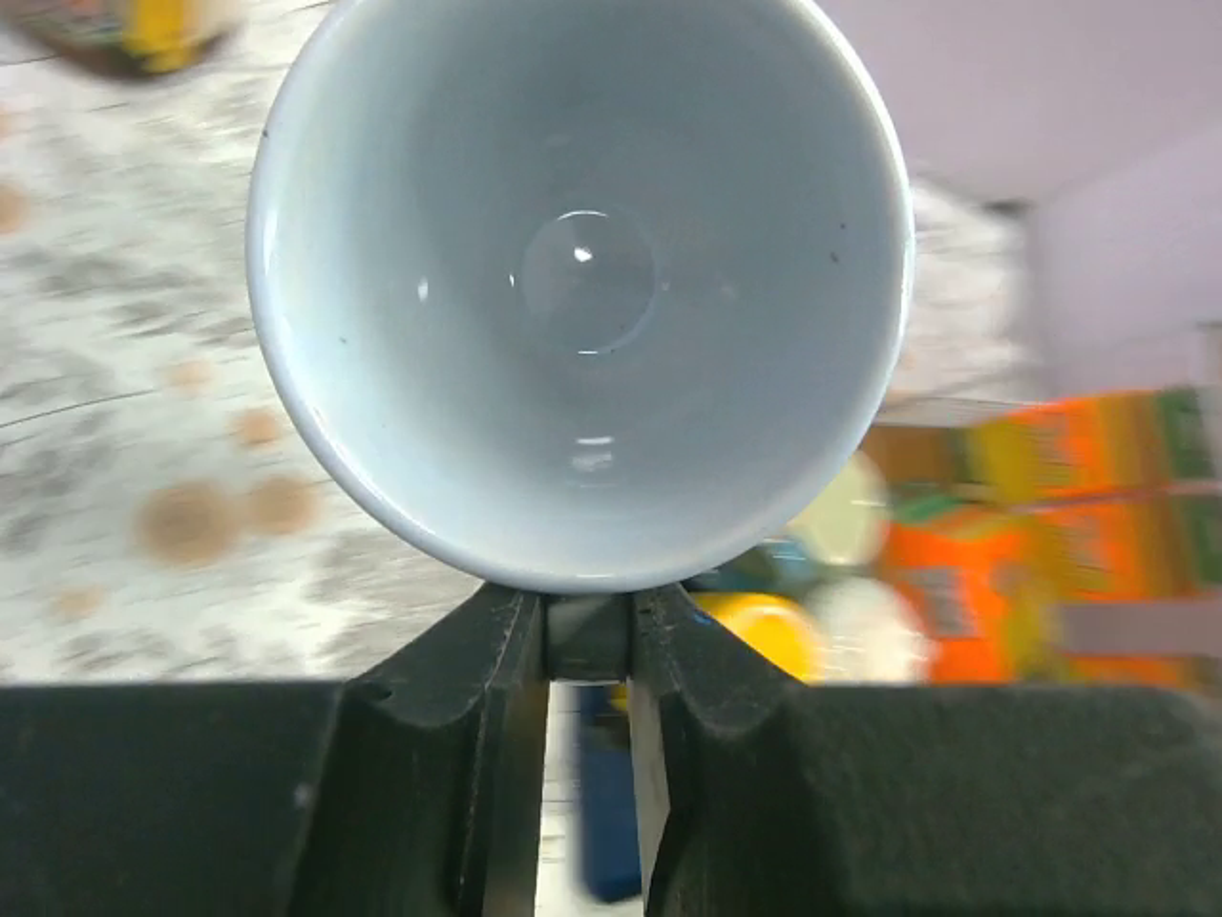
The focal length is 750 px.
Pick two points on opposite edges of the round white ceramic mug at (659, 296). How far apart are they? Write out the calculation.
Real span ~ 8.5 cm
Edges: (251, 296), (907, 296)
Apparent span = 907 - 251 = 656 px
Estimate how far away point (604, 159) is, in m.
0.130
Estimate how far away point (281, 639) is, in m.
0.346
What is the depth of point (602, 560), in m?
0.109
